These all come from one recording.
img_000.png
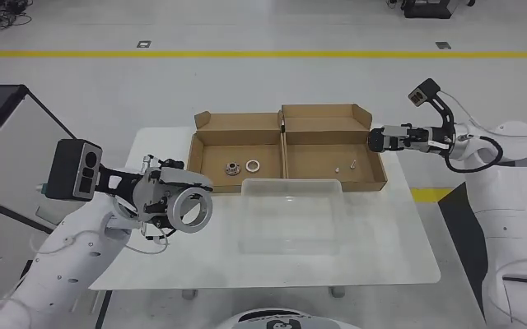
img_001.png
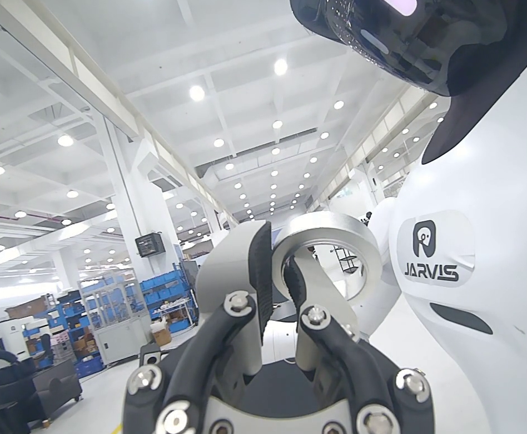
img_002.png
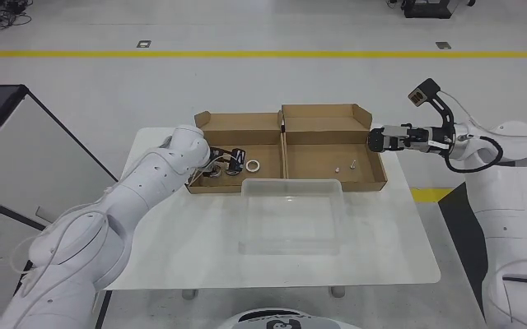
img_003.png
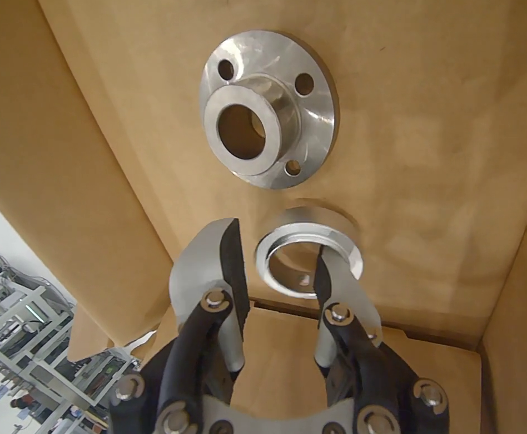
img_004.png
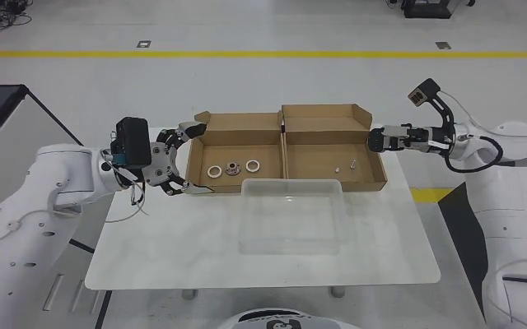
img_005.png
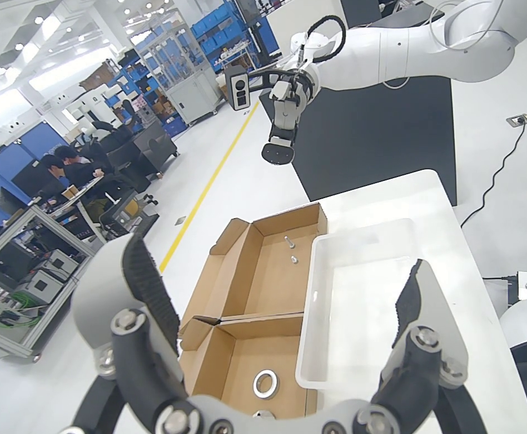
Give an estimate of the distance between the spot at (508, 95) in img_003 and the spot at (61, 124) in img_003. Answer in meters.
It's about 0.20 m.

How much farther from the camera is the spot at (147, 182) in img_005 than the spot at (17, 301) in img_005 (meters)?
The spot at (147, 182) in img_005 is farther by 2.09 m.

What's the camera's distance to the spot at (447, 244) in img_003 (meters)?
The depth is 0.10 m.

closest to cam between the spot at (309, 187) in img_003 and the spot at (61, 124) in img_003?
The spot at (309, 187) in img_003 is nearer.

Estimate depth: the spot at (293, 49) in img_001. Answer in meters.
The camera is 6.24 m from the spot at (293, 49) in img_001.

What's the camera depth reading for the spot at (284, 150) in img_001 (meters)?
8.77 m, roughly.

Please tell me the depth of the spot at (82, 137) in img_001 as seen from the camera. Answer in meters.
Close to 6.36 m.

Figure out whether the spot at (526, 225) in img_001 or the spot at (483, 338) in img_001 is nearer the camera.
The spot at (526, 225) in img_001, I think.

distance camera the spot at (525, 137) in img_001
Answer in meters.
Somewhere near 0.16 m.

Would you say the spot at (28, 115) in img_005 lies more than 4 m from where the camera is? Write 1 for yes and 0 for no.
1

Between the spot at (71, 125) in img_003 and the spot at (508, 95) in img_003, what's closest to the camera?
The spot at (508, 95) in img_003, I think.

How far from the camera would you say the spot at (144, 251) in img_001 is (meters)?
6.34 m.

